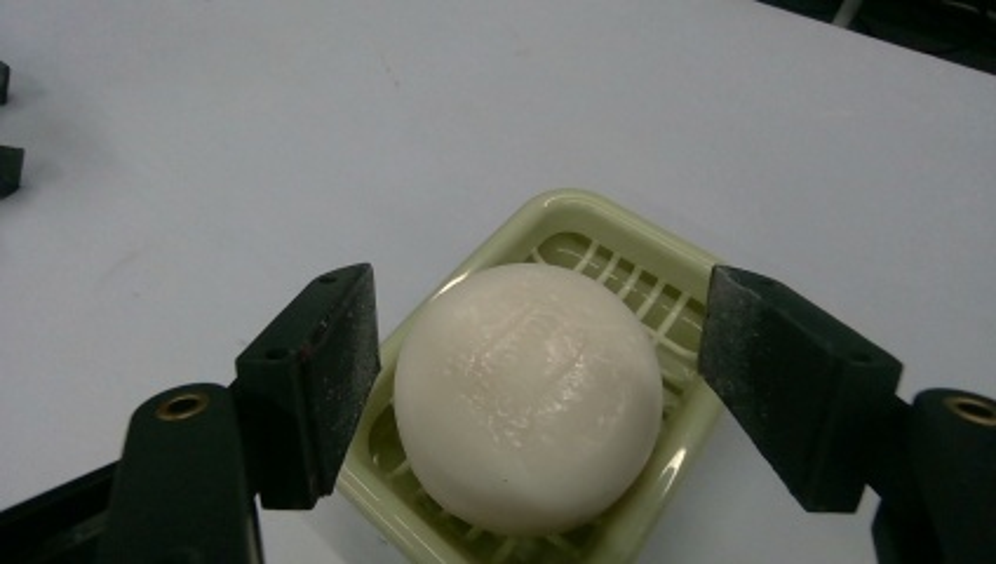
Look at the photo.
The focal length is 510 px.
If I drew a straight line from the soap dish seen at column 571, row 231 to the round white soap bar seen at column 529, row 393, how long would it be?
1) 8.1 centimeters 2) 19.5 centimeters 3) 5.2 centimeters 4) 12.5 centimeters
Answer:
1
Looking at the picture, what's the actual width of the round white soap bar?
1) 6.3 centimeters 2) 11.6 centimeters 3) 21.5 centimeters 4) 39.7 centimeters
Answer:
1
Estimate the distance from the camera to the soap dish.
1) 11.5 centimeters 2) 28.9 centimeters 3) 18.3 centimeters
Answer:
3
